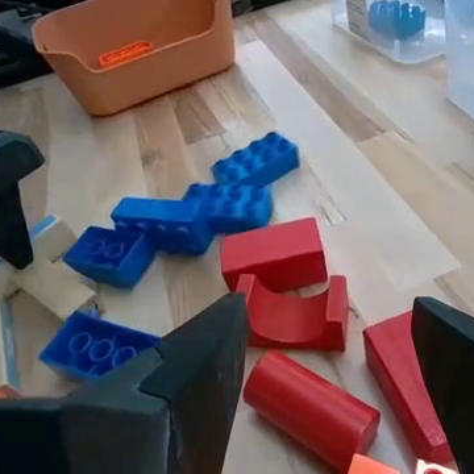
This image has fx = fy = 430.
Q1. Would a line sliding down from the top of the photo reach the red arch-shaped block at (295, 323) before the red cylinder at (312, 410)?
A1. yes

Q2. If the image is read out row by row starting from the top, is the red cylinder at (312, 410) reached before the blue brick at (260, 163)?
A2. no

Q3. Suppose another picture is butted against this photo's right edge. Is the red cylinder at (312, 410) nearer that shared border than the opposite edge?
A3. yes

Q4. If the robot must leave behind whichever item appears nearer the bottom of the photo, which of the blue brick at (260, 163) or the red arch-shaped block at (295, 323) does it take?
A4. the blue brick

Q5. If x were measured leftward from the right edge, which of the red cylinder at (312, 410) and the image centre would have the higher x, the centre or the object?
A5. the centre

